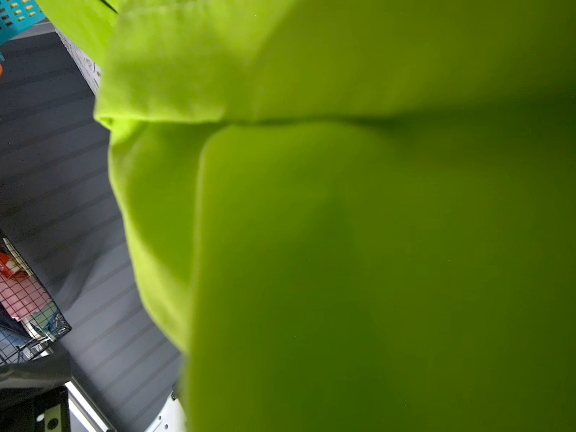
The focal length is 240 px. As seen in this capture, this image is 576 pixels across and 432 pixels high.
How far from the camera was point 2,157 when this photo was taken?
0.467 metres

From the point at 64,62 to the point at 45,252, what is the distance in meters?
0.418

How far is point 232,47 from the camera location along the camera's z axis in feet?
0.196

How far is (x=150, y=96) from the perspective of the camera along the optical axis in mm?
65

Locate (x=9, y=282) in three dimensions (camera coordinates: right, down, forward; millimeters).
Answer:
(-501, 112, 396)

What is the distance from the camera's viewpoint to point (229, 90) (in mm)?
61

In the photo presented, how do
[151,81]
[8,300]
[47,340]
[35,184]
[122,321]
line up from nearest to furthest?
[151,81]
[8,300]
[47,340]
[35,184]
[122,321]

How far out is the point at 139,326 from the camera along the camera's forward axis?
629 millimetres

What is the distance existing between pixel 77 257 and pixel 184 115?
69.0cm

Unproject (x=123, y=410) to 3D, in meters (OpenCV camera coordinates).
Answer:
(-0.436, 0.480, 0.612)

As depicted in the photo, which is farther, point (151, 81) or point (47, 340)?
point (47, 340)

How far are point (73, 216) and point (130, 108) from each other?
66.5cm

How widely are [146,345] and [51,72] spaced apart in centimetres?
67.1

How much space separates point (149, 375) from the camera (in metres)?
0.646

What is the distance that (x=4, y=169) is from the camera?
468mm

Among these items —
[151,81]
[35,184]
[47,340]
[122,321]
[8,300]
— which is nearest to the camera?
[151,81]

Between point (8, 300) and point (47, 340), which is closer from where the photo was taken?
point (8, 300)

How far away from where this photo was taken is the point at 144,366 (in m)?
0.639

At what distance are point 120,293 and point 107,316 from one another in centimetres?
5.7

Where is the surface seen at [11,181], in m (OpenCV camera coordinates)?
(-0.599, -0.070, 0.474)

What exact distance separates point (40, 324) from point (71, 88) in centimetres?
49.1

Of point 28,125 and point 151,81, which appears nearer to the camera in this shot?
point 151,81

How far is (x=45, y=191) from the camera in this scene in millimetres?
508
